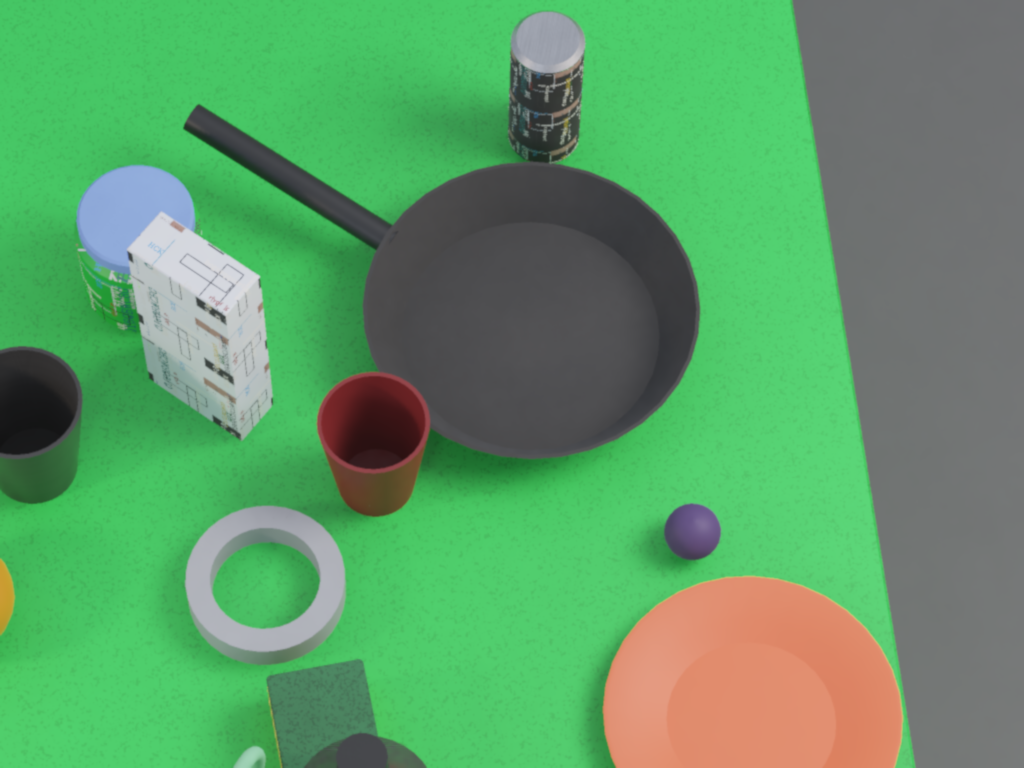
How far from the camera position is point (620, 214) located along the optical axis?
244.8cm

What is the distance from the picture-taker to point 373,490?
231.2 centimetres

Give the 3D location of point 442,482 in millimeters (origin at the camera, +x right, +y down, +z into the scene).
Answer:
(-49, 69, 2380)

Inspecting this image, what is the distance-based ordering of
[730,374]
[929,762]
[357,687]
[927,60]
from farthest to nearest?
[927,60], [929,762], [730,374], [357,687]

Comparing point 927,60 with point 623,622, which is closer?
point 623,622

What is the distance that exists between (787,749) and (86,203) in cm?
61.8

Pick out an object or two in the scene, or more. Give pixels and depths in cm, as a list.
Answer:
- pan [512, 298]: 244.4 cm
- cup [374, 440]: 237.7 cm

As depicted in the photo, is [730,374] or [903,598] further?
[903,598]

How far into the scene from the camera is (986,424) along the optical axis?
3214 millimetres

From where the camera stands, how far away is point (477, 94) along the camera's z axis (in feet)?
8.293

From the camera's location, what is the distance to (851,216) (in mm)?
3316

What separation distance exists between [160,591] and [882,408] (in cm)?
107.2

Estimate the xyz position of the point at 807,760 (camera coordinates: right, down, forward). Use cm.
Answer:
(20.0, 25.5, 228.4)

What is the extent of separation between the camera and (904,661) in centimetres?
310.1

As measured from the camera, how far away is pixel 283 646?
2.295 m

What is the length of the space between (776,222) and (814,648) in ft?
1.123

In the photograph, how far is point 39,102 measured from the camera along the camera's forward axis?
2518 mm

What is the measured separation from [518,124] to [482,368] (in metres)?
0.185
